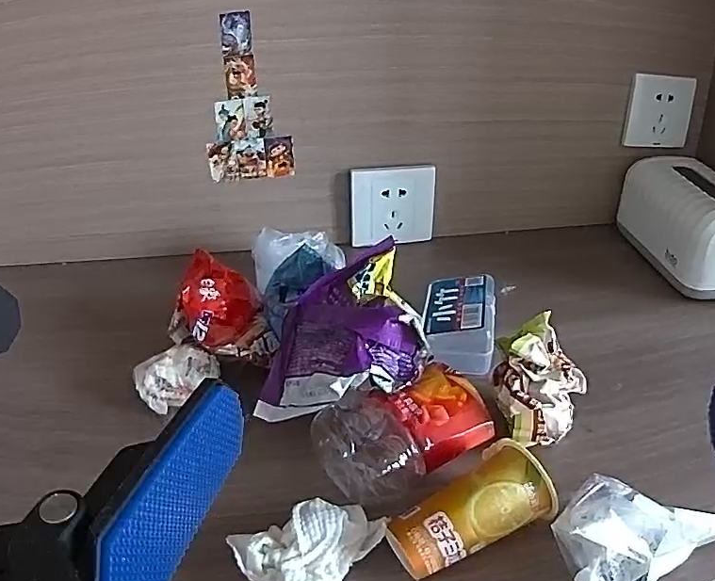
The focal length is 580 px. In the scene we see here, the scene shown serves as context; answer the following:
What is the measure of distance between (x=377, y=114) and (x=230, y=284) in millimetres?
216

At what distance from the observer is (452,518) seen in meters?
0.288

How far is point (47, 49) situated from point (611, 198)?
0.623 meters

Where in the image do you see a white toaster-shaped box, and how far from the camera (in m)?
[694, 229], 0.470 m

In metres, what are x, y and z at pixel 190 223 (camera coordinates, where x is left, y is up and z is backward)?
(0.173, 0.064, -0.576)

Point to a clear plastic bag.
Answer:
(619, 544)

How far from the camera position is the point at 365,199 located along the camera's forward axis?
0.570m

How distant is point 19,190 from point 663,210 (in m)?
0.667

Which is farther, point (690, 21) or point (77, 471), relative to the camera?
point (690, 21)

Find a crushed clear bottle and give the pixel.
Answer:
(369, 450)

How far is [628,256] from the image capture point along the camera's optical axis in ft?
1.868

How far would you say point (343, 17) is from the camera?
18.77 inches

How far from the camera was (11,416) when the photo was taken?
1.300 feet

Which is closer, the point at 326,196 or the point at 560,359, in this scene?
the point at 560,359

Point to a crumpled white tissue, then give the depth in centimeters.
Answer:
(303, 554), 29.0 centimeters

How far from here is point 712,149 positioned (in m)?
0.552

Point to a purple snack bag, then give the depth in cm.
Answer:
[341, 351], 35.5 cm

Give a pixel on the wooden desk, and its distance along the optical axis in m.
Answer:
[7,455], 0.365 m

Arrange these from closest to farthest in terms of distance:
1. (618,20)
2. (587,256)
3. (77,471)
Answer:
(77,471) → (618,20) → (587,256)

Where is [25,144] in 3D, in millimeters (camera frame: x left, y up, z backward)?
(344, 132, -506)

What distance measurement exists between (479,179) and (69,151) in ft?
1.394

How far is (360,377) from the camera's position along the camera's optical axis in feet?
1.140

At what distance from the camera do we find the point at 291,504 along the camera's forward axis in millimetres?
346
